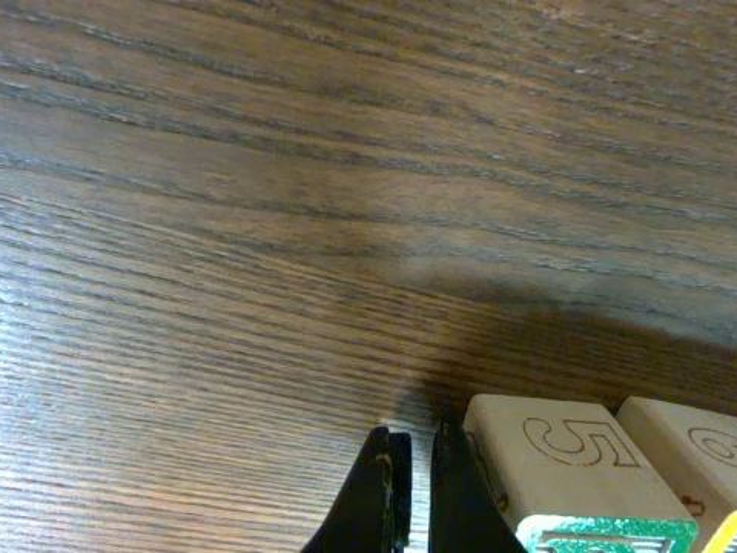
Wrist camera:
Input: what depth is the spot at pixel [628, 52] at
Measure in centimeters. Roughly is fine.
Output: 8
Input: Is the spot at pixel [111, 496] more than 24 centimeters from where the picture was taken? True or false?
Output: False
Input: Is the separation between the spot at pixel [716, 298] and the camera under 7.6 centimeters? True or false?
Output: False
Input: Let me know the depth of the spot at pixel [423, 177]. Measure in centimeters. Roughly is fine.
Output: 8
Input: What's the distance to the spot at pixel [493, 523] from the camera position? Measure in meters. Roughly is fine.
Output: 0.06
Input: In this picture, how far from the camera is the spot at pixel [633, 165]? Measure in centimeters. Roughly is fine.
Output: 8
